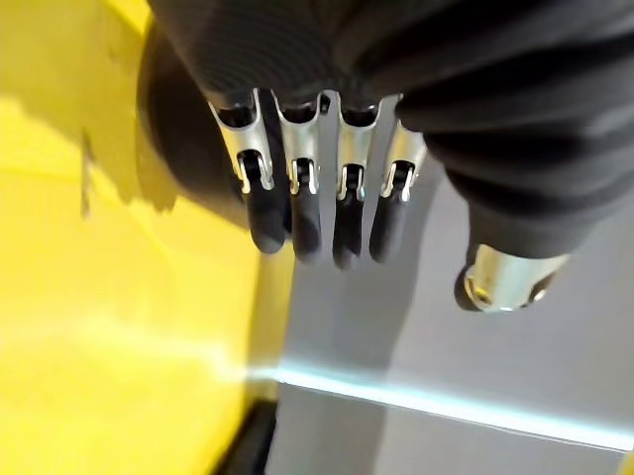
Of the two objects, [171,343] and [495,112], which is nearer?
[495,112]

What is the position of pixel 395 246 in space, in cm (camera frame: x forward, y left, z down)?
(14.2, -3.3, -0.4)

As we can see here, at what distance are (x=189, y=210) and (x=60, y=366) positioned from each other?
105mm

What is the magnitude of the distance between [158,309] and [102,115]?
0.352 ft

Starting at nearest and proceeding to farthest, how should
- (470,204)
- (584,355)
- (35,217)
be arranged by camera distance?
(470,204)
(35,217)
(584,355)

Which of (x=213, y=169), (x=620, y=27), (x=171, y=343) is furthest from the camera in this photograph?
(x=171, y=343)

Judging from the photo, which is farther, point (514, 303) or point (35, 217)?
point (35, 217)

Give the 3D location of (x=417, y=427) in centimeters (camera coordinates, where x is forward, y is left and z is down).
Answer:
(72.5, -22.0, 40.3)

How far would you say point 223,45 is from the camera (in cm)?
6.4

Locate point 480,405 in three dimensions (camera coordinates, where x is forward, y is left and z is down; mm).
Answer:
(705, -358, 343)

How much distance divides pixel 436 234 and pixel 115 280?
26.24 inches

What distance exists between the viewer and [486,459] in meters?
0.707

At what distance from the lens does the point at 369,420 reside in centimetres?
74.0

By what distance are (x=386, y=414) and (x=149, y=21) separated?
0.800 m

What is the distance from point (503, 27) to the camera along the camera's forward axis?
0.038 meters

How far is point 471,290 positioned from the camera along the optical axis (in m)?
0.091

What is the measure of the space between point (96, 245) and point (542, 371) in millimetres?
846

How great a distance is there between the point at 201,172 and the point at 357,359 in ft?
2.158

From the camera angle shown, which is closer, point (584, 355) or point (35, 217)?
point (35, 217)

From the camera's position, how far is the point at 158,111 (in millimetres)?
151

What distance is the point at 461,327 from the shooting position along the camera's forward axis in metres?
0.703

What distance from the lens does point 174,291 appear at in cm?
19.9

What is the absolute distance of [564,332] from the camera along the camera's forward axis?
677 mm
